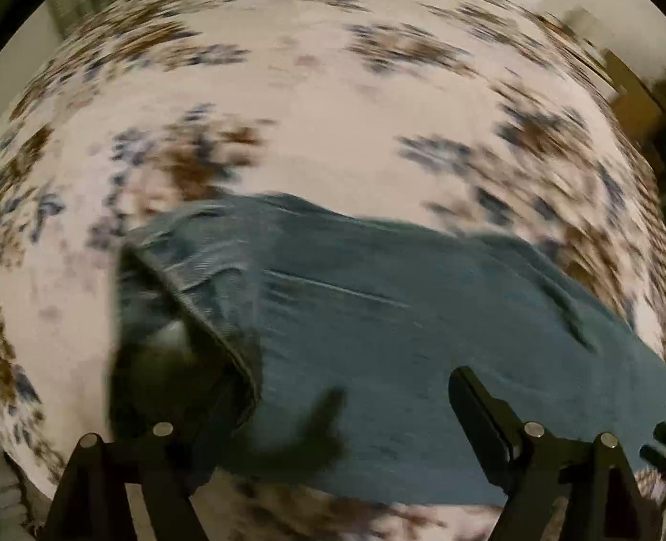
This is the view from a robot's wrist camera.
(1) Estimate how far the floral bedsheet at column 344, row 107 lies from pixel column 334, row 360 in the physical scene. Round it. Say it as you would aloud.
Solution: ten inches
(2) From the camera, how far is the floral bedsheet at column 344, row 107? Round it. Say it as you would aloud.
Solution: eleven inches
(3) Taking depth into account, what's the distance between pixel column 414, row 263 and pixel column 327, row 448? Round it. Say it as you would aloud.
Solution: six inches
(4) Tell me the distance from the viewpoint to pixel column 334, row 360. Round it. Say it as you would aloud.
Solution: eight inches
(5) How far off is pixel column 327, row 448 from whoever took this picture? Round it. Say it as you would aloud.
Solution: seven inches
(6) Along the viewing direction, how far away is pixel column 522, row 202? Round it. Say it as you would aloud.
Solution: ten inches
